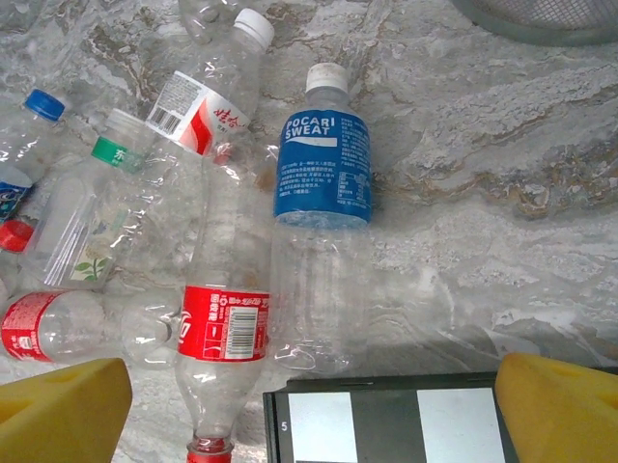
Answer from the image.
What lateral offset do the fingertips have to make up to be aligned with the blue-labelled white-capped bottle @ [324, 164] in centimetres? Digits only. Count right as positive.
0.9

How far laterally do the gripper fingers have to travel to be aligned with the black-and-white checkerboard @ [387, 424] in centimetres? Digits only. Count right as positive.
4.4

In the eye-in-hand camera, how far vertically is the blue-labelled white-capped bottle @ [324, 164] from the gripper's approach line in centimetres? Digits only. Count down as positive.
-1.0

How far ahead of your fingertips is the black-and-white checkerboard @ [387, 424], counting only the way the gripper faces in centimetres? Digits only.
7.9

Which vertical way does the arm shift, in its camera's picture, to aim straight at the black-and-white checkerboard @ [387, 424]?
down

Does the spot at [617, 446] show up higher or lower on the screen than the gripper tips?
lower

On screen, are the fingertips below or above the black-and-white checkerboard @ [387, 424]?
above

